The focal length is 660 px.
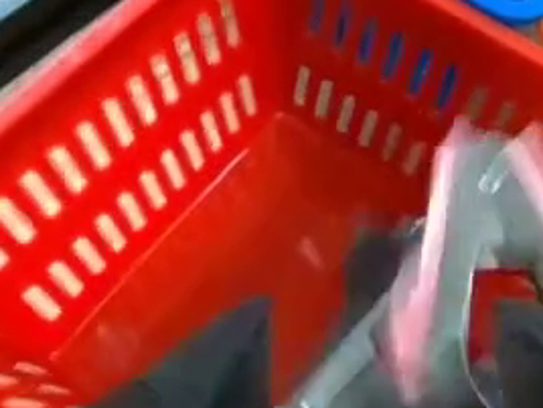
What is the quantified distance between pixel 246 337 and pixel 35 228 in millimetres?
62

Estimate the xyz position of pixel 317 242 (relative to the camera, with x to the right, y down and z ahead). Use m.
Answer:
(0.012, 0.010, 0.166)

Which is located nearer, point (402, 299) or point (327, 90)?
point (402, 299)

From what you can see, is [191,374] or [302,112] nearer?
[191,374]

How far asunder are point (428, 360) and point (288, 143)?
8.2 centimetres

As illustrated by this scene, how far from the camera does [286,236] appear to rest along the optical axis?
167 millimetres

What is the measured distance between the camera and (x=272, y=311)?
0.520 ft

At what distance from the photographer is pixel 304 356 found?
0.153 m

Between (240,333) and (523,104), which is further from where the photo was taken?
(523,104)

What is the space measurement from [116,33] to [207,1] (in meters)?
0.024

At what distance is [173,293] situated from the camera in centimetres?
16.1

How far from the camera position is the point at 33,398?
116 mm

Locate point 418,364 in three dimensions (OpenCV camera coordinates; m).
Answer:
(0.026, 0.028, 0.113)

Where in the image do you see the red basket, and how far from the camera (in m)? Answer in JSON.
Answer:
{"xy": [41, 177], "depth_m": 0.127}

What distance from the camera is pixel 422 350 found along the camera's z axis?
4.46 inches

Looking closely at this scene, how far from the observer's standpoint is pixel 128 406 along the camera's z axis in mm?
69

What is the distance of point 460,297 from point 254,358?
0.149ft

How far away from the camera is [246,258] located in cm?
16.5
